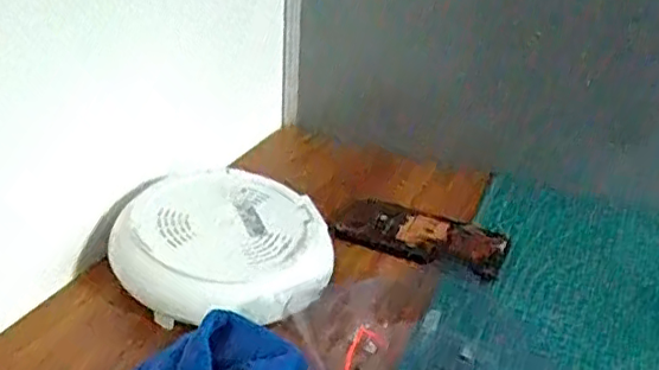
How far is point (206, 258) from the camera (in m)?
0.60
